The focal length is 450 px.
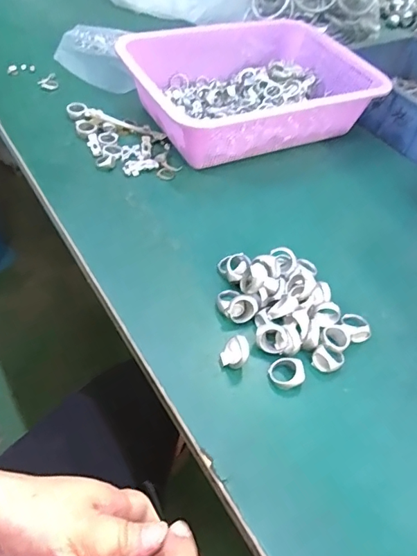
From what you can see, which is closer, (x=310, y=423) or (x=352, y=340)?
(x=310, y=423)

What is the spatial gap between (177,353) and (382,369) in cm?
17.5

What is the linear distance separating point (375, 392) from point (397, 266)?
0.505 ft

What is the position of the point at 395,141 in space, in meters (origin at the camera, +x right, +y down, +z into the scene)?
(0.254, -0.186, 0.606)

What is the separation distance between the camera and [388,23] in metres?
0.890

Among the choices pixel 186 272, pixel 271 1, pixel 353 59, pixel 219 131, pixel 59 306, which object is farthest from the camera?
pixel 59 306

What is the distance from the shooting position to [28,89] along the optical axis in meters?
0.604

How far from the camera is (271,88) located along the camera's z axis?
0.569 m

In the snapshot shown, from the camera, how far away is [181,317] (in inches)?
16.04

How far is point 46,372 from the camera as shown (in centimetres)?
113.7

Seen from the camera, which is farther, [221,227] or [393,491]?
[221,227]

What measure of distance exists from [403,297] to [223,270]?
0.582 feet

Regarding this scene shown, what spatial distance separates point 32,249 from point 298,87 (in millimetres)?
967

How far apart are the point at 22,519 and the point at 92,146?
1.353ft

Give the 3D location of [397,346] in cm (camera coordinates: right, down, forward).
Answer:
(16.8, 6.1, 39.6)

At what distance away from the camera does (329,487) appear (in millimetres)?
316

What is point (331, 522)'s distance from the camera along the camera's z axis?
30.2 centimetres

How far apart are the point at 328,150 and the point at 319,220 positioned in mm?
133

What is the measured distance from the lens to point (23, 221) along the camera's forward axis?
1.303m

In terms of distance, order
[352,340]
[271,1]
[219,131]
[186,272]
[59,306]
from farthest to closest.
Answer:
[59,306], [271,1], [219,131], [186,272], [352,340]

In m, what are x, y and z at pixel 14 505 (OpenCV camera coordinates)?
(-0.106, 0.124, 0.242)

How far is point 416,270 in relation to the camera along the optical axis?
1.503 ft

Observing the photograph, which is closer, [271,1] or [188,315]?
[188,315]
